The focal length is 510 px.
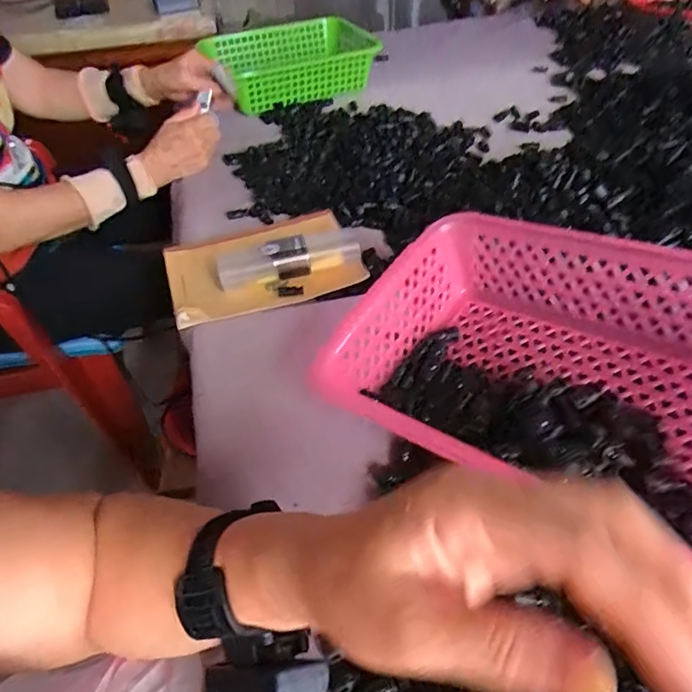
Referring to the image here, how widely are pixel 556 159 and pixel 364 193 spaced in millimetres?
232

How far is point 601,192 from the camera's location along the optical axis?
0.515 m

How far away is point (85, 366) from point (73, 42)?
3.615 feet

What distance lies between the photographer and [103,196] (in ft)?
2.243

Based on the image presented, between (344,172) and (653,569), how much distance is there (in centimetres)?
62.3

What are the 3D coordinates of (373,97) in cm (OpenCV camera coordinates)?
(4.8, -42.9, 88.1)

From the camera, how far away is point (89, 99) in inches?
31.83

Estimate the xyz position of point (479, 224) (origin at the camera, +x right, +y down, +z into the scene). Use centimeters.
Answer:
(11.7, -10.7, 44.7)

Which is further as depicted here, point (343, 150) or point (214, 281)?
point (343, 150)

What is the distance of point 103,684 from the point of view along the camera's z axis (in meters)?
0.386

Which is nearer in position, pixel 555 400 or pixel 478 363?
pixel 555 400

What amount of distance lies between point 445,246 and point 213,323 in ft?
0.782

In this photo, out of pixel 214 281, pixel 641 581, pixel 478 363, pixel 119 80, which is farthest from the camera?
pixel 119 80

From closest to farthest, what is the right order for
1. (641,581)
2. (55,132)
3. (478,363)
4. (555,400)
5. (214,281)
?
(641,581), (555,400), (478,363), (214,281), (55,132)

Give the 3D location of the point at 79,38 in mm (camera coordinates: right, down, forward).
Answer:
(-714, -824, 1363)

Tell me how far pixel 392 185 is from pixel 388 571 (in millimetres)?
571

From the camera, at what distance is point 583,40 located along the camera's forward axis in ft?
3.425

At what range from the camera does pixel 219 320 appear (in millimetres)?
517

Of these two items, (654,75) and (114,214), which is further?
(654,75)

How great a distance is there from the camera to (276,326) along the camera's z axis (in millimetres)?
509

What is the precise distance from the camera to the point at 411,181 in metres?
0.670

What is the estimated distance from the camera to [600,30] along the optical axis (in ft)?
3.444

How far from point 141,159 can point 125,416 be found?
404 mm
